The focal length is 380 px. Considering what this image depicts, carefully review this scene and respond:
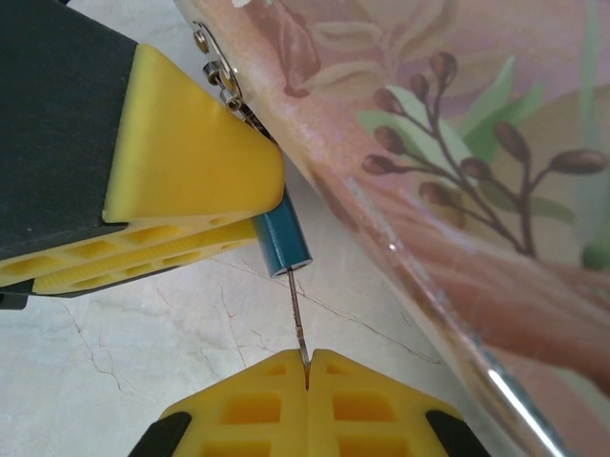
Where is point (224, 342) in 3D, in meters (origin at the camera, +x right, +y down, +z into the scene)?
(-0.036, 0.053, 0.175)

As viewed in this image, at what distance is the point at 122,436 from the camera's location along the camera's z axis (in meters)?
0.185

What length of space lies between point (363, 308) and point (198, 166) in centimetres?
10.1

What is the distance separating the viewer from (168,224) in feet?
0.233

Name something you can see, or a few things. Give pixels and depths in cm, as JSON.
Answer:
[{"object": "tin", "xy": [458, 189], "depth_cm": 5.3}, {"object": "padlock", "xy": [284, 244], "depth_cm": 8.7}]

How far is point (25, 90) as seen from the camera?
63 millimetres

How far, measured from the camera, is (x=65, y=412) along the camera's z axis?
8.13 inches

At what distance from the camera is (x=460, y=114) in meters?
0.056

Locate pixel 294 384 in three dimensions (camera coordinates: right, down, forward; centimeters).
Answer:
(-0.1, 3.0, 7.3)

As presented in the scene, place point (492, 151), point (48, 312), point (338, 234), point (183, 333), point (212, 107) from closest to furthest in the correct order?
point (492, 151)
point (212, 107)
point (338, 234)
point (183, 333)
point (48, 312)

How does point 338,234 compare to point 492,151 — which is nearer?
point 492,151

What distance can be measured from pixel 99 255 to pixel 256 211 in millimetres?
35

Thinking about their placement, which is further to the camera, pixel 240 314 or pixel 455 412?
pixel 240 314

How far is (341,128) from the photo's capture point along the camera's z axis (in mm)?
61

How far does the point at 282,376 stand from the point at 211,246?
0.135ft

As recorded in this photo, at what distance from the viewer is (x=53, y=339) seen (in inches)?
9.01

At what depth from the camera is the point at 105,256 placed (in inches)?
3.17

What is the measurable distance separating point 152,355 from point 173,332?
0.017 m
